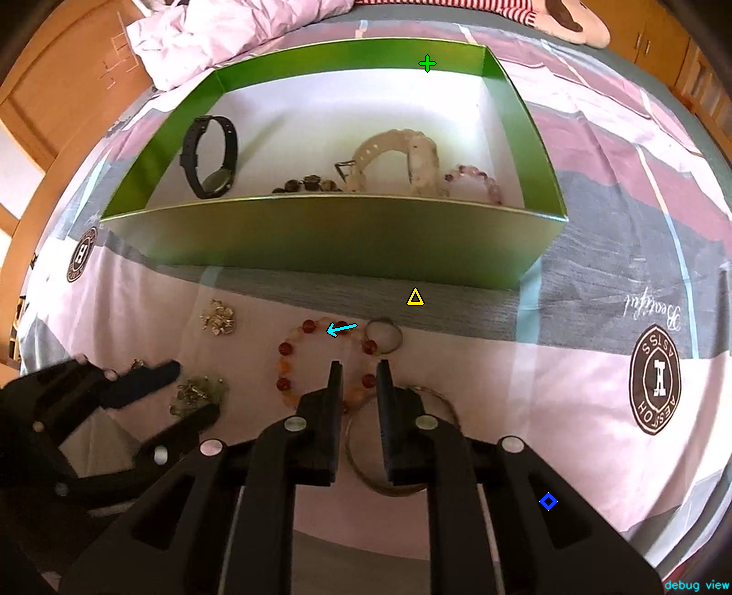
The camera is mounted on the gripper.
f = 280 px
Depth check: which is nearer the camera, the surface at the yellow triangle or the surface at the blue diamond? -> the surface at the blue diamond
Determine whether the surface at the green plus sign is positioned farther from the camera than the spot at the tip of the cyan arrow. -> yes
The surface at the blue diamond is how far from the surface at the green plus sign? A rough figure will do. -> approx. 30 centimetres
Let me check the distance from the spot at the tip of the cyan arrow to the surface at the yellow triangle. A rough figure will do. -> approx. 5 centimetres
